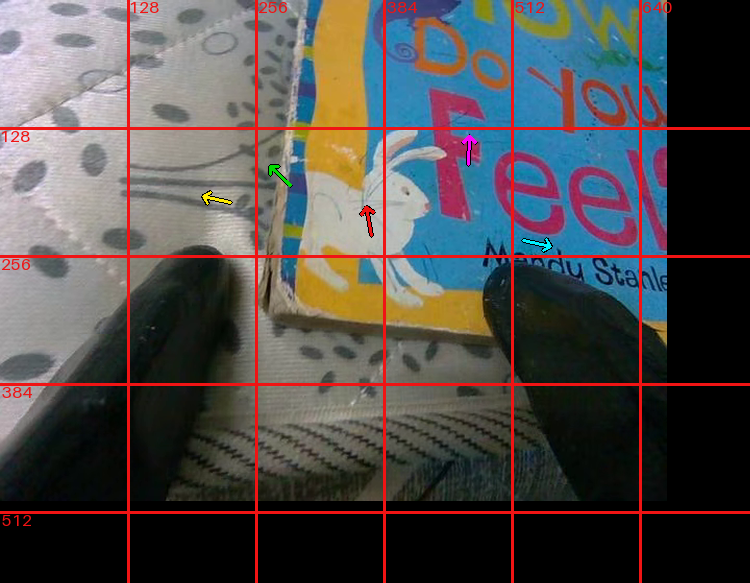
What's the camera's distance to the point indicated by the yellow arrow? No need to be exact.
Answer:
4 in
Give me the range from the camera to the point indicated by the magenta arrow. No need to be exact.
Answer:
5 in
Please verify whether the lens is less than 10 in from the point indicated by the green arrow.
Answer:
yes
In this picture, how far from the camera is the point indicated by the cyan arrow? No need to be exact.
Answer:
5 in
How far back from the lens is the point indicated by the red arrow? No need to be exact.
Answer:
4 in
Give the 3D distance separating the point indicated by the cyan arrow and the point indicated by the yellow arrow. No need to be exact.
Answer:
4 in
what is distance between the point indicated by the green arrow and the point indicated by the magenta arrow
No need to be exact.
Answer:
2 in
